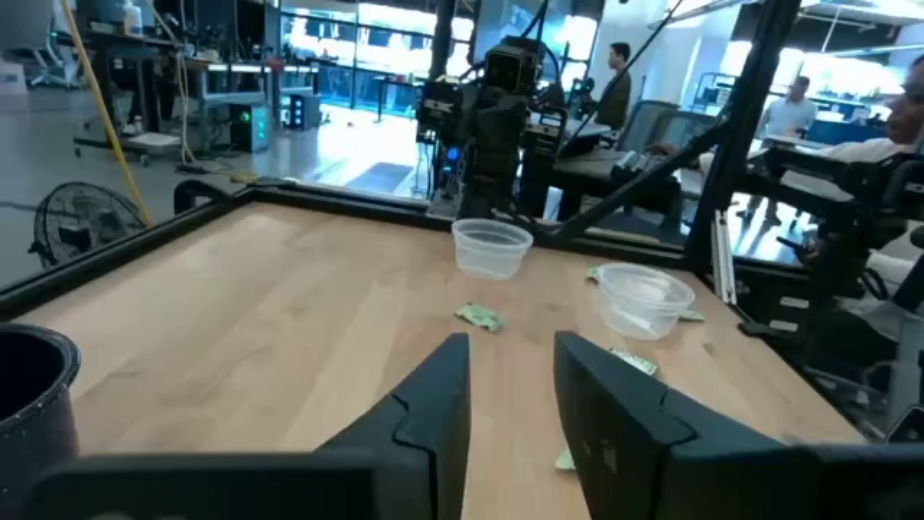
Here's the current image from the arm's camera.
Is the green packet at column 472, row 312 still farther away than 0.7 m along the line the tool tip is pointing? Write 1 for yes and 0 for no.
0
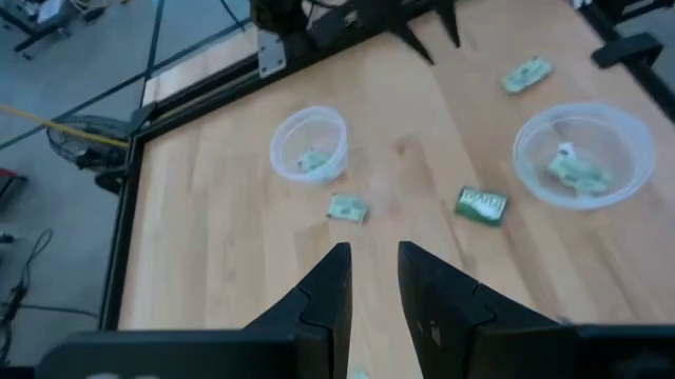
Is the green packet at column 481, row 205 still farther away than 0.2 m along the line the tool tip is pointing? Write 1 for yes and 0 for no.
1
